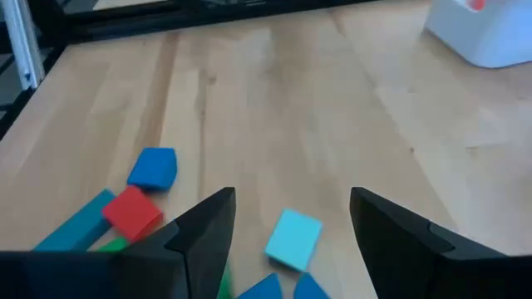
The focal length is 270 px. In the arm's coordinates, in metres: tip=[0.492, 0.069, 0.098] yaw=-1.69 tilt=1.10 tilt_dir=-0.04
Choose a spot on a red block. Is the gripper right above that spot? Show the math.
Red block: at (132, 211)
Spot straight below the gripper: (303, 267)
Gap right in the image ≈ -0.125 m
Gap up in the image ≈ 0.042 m
Image right, in the arm's axes = (cos(yaw), sin(yaw)) = (cos(-1.69), sin(-1.69)) = (-0.119, -0.993)
Image up, in the arm's axes = (-sin(yaw), cos(yaw)) = (0.993, -0.119)
Move = gap right × image right + gap up × image up = -0.125 × (-0.119, -0.993) + 0.042 × (0.993, -0.119) = (0.057, 0.119) m
Target = tip + move = (0.492, 0.069) + (0.057, 0.119) = (0.549, 0.188) m
Length of the move = √(0.057² + 0.119²) = 0.132 m
Lined up (within 0.02 m)? 0.132 ≥ 0.02, so no
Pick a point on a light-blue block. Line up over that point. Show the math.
Light-blue block: at (293, 239)
Spot straight below the gripper: (303, 267)
Gap right in the image ≈ -0.005 m
Gap up in the image ≈ 0.019 m
Image right, in the arm's axes = (cos(yaw), sin(yaw)) = (cos(-1.69), sin(-1.69)) = (-0.119, -0.993)
Image up, in the arm's axes = (-sin(yaw), cos(yaw)) = (0.993, -0.119)
Move = gap right × image right + gap up × image up = -0.005 × (-0.119, -0.993) + 0.019 × (0.993, -0.119) = (0.019, 0.003) m
Target = tip + move = (0.492, 0.069) + (0.019, 0.003) = (0.511, 0.072) m
Length of the move = √(0.019² + 0.003²) = 0.019 m
Lined up before moving (within 0.02 m)? 0.019 < 0.02, so yes
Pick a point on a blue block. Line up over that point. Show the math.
Blue block: at (154, 166)
Spot straight below the gripper: (303, 267)
Gap right in the image ≈ -0.118 m
Gap up in the image ≈ 0.083 m
Image right, in the arm's axes = (cos(yaw), sin(yaw)) = (cos(-1.69), sin(-1.69)) = (-0.119, -0.993)
Image up, in the arm's axes = (-sin(yaw), cos(yaw)) = (0.993, -0.119)
Move = gap right × image right + gap up × image up = -0.118 × (-0.119, -0.993) + 0.083 × (0.993, -0.119) = (0.096, 0.107) m
Target = tip + move = (0.492, 0.069) + (0.096, 0.107) = (0.588, 0.176) m
Length of the move = √(0.096² + 0.107²) = 0.144 m
Lined up before moving (within 0.02 m)? 0.144 ≥ 0.02, so no
